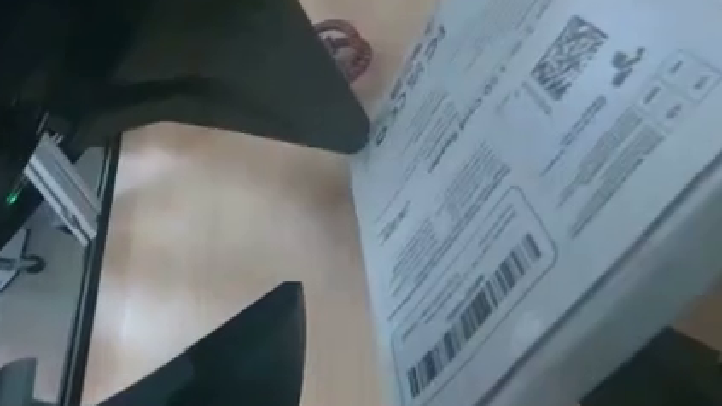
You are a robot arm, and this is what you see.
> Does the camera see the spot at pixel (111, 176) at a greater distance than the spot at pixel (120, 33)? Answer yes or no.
Yes
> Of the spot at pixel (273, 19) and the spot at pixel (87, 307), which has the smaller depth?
spot at pixel (273, 19)
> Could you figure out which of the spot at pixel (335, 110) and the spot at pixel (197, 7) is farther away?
spot at pixel (335, 110)
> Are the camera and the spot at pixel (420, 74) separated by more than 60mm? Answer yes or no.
Yes
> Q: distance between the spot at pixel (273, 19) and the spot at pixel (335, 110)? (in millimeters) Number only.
30
